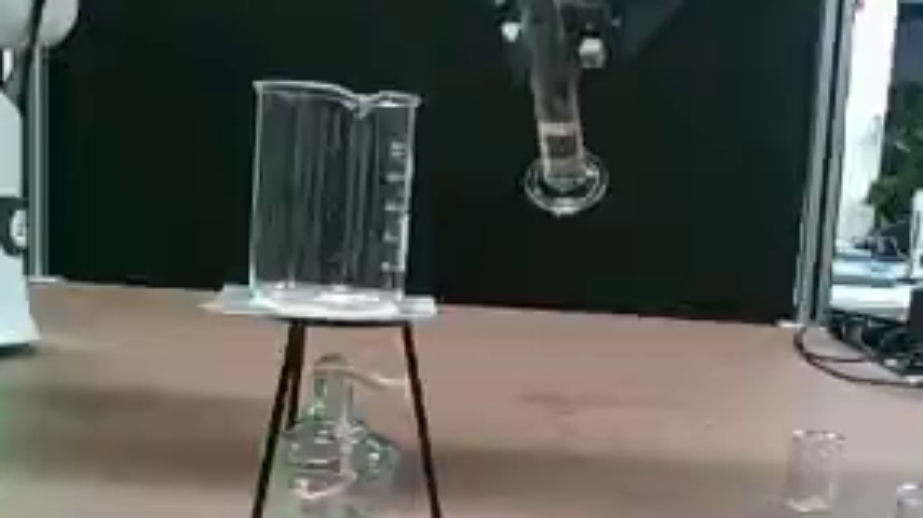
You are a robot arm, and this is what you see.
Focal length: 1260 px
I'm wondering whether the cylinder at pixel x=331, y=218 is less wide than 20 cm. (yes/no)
yes
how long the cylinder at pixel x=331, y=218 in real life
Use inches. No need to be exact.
5 in
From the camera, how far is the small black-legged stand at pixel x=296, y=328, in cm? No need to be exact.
67 cm
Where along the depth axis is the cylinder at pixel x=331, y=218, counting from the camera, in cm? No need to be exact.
69 cm
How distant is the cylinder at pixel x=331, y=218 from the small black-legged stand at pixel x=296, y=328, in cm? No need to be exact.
7 cm
